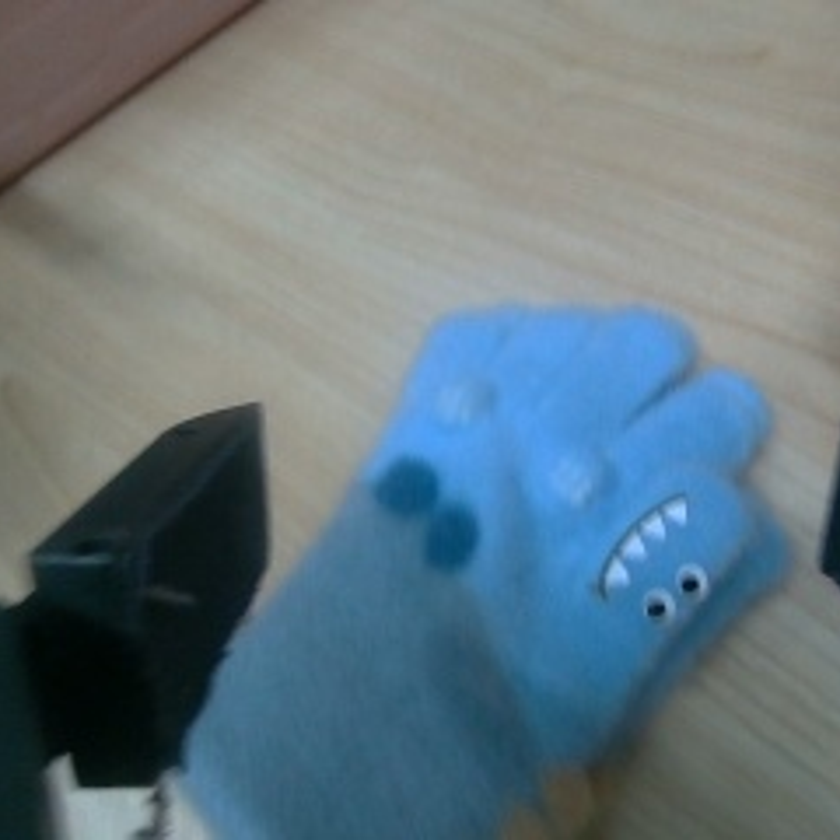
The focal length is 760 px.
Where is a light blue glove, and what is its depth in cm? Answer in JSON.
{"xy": [554, 540], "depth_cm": 15.5}
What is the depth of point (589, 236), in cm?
21.0
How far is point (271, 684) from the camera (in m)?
0.148
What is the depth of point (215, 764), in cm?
14.3
